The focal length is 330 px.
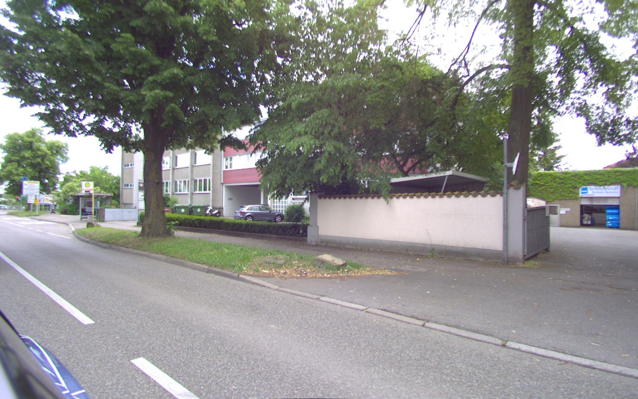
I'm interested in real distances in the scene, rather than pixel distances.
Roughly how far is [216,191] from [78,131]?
23629 millimetres

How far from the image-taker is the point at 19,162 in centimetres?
5570

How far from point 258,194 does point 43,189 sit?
4691 cm

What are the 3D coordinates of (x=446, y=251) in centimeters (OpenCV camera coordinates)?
(361, 142, 908)

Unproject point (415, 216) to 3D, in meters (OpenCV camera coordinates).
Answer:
(2.97, 0.53, 9.70)

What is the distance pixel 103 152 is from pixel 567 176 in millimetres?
39887

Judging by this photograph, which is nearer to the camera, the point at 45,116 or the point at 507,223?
the point at 507,223

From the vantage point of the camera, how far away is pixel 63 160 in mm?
61205

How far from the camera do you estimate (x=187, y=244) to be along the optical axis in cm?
1061

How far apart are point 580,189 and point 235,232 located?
35.2 metres

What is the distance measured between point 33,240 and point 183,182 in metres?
28.3

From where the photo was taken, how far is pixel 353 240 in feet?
36.4

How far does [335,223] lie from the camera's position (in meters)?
11.6

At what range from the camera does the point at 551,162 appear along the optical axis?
11303 mm

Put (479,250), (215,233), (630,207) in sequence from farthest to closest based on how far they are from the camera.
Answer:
(630,207), (215,233), (479,250)

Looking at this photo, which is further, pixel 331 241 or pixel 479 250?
pixel 331 241

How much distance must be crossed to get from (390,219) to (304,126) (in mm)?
3826

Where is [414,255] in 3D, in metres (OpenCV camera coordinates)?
(2.84, 1.58, 9.36)

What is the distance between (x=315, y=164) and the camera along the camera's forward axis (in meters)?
11.8

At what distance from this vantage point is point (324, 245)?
1184 centimetres

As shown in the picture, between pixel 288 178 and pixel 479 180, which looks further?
pixel 479 180

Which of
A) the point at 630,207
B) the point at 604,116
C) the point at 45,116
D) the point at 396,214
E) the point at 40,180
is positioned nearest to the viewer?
the point at 396,214

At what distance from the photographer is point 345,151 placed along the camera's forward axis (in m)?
11.7
